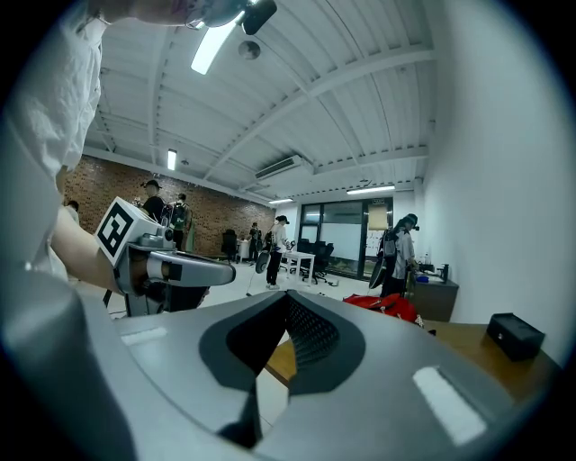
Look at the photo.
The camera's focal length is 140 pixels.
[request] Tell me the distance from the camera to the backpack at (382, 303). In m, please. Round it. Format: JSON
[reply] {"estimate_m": 0.4}
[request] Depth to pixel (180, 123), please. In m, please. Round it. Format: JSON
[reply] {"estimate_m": 1.9}
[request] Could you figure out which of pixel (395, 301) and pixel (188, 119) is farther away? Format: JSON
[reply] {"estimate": "pixel (188, 119)"}
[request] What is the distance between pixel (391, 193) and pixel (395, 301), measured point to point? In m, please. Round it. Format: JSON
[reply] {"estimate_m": 4.1}
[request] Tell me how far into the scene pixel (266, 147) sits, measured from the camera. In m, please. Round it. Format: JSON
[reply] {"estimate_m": 2.7}
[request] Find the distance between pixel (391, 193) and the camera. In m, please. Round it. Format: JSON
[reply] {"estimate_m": 3.4}
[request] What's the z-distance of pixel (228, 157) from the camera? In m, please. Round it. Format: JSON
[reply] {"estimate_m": 2.8}
